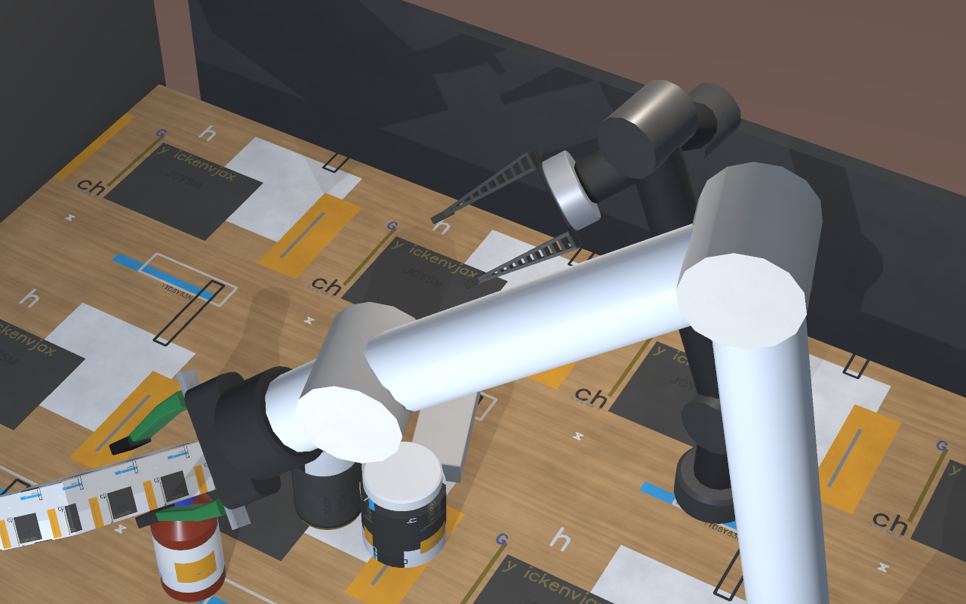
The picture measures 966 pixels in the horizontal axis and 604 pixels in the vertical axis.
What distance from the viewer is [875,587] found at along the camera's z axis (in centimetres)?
164.8

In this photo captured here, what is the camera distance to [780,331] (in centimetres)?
103.3

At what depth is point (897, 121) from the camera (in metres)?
3.212

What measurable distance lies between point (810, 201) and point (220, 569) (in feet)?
2.564

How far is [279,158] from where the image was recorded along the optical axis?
6.802 ft

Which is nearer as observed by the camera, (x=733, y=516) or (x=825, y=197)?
(x=733, y=516)

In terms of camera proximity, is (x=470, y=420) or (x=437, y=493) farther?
(x=470, y=420)

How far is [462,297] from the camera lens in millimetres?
1913

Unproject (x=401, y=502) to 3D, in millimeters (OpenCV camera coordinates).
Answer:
(-73, 179, 1590)

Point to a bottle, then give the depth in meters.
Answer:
[189, 555], 1.581 meters

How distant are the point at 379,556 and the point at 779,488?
1.937ft

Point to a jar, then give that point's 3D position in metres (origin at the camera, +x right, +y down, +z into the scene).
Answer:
(404,506), at (-0.070, 0.183, 1.593)

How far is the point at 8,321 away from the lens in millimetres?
1882

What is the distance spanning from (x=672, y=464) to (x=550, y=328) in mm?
676

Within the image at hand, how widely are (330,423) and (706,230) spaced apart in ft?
1.037

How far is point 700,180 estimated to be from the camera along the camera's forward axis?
76.75 inches

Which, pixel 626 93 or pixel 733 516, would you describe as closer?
pixel 733 516

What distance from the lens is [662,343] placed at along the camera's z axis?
1.868 meters

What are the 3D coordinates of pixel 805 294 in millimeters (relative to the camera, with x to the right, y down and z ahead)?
(183, -4, 1013)
